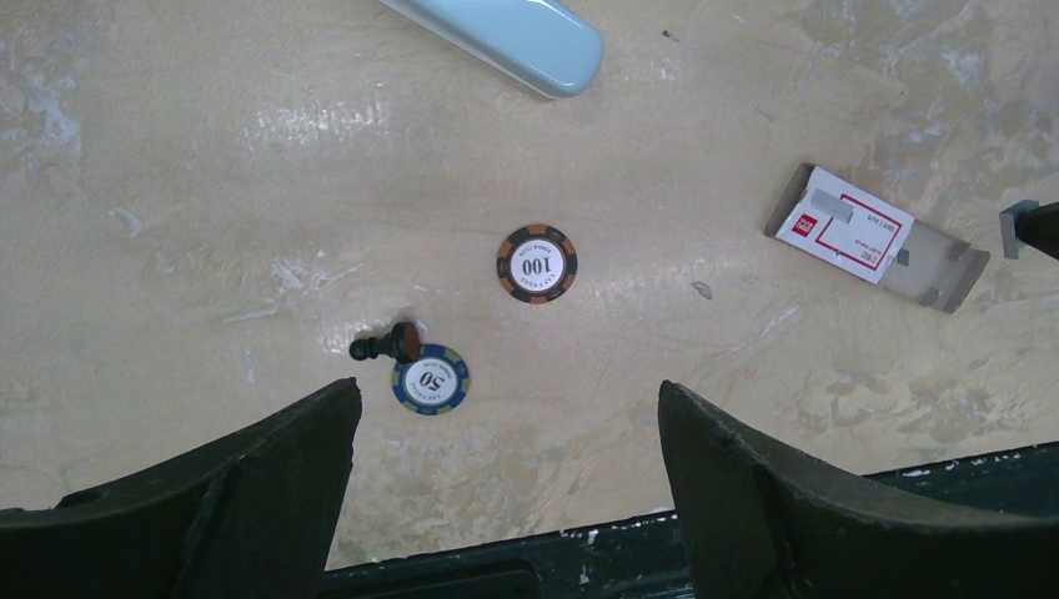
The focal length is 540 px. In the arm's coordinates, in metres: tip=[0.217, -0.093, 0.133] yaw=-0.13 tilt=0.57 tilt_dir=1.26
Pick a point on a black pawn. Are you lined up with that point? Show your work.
Black pawn: pixel (398, 343)
Where the gripper would land: (491, 282)
Gap right in the image ≈ -0.044 m
Gap up in the image ≈ -0.025 m
Image right, in the arm's axes = (cos(yaw), sin(yaw)) = (cos(-0.13), sin(-0.13)) = (0.992, -0.130)
Image up, in the arm's axes = (-sin(yaw), cos(yaw)) = (0.130, 0.992)
Move = gap right * image right + gap up * image up = -0.044 * (0.992, -0.130) + (-0.025) * (0.130, 0.992) = (-0.047, -0.019) m
New position = tip + move = (0.217, -0.093) + (-0.047, -0.019) = (0.170, -0.112) m
Length of the move = sqrt((-0.047)^2 + (-0.019)^2) = 0.051 m
Lined up (within 0.02 m)? 0.051 >= 0.02, so no
